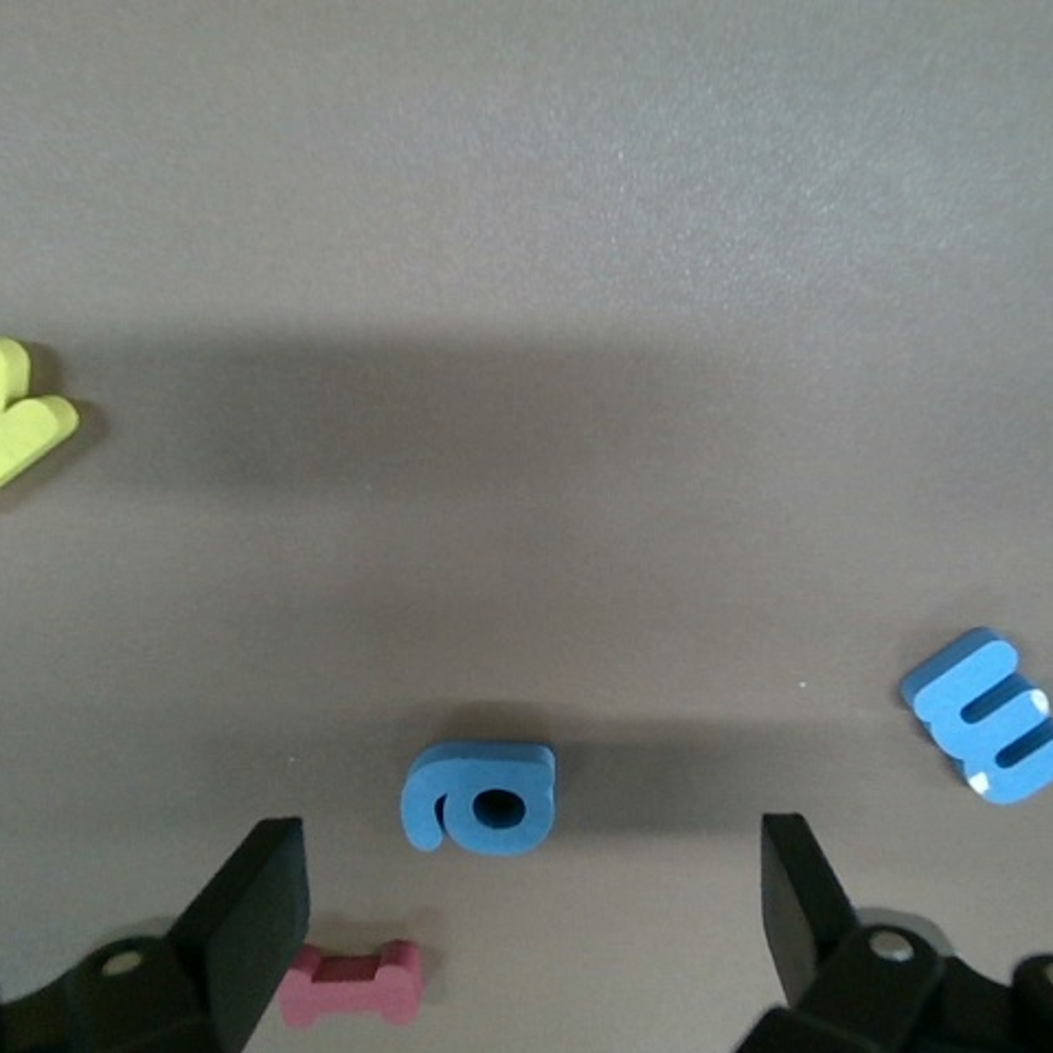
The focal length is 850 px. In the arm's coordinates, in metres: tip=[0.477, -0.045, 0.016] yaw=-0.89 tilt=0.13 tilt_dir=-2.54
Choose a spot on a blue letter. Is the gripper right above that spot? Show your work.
Blue letter: pixel (479, 795)
Where the gripper would land: (537, 794)
Offset right in the picture ≈ -0.013 m
Offset up in the picture ≈ -0.004 m
Picture right, in the arm's axes = (cos(yaw), sin(yaw)) = (cos(-0.89), sin(-0.89)) = (0.629, -0.777)
Picture up, in the arm's axes = (-sin(yaw), cos(yaw)) = (0.777, 0.629)
Move = offset right × picture right + offset up × picture up = -0.013 × (0.629, -0.777) + (-0.004) × (0.777, 0.629) = (-0.011, 0.008) m
Goal = tip + move = (0.477, -0.045) + (-0.011, 0.008) = (0.466, -0.037) m
Length of the move = √((-0.011)² + 0.008²) = 0.014 m
Lined up (within 0.02 m)? 0.014 < 0.02, so yes
